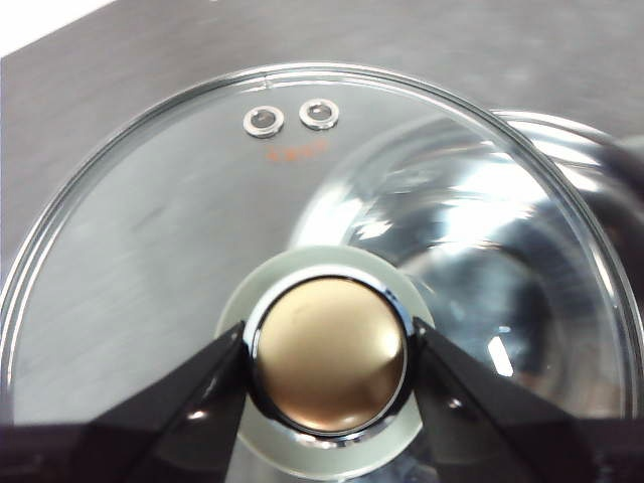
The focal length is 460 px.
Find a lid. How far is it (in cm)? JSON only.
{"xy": [396, 191], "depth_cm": 19.2}
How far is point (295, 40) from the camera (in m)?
0.452
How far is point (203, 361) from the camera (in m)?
0.102
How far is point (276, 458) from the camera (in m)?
0.115
